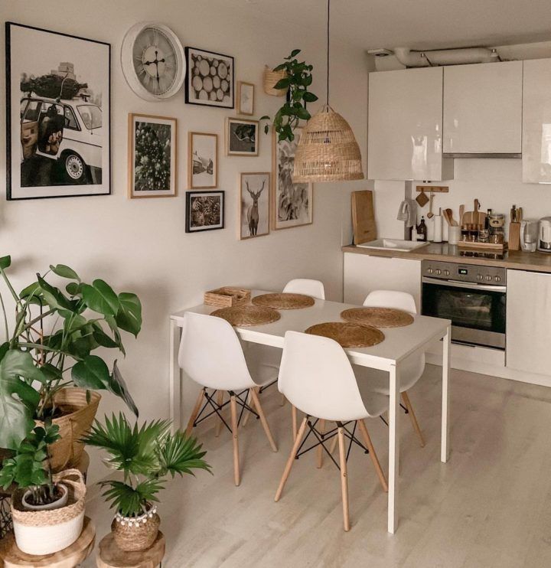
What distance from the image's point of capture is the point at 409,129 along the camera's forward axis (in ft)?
16.4

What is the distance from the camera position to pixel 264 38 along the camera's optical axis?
13.1ft

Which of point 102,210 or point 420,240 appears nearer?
point 102,210

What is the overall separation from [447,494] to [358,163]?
1702mm

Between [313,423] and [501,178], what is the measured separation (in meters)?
2.58

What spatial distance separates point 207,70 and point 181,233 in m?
0.93

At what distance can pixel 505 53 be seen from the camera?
15.1ft

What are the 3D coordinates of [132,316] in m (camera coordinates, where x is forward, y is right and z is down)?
(2.61, -0.59, 0.14)

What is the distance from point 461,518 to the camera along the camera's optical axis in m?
2.89

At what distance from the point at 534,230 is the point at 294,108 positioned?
2211 mm

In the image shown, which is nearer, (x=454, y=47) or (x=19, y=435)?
(x=19, y=435)

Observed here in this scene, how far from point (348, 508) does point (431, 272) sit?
7.84 feet

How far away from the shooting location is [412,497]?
3.09 m

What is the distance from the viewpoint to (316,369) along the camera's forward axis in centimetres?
282

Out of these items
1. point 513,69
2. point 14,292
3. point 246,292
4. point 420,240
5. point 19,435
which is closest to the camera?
point 19,435

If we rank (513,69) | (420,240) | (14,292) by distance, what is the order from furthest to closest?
1. (420,240)
2. (513,69)
3. (14,292)

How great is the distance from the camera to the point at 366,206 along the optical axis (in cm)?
541

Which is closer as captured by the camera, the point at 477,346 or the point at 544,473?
the point at 544,473

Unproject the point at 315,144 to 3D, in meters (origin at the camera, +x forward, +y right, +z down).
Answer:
(3.07, 0.20, -0.68)

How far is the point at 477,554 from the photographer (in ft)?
8.62

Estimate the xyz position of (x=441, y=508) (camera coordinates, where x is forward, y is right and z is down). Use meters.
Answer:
(2.98, 0.79, 1.07)

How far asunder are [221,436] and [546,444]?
6.27 feet

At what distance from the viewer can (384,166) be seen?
5.19 m
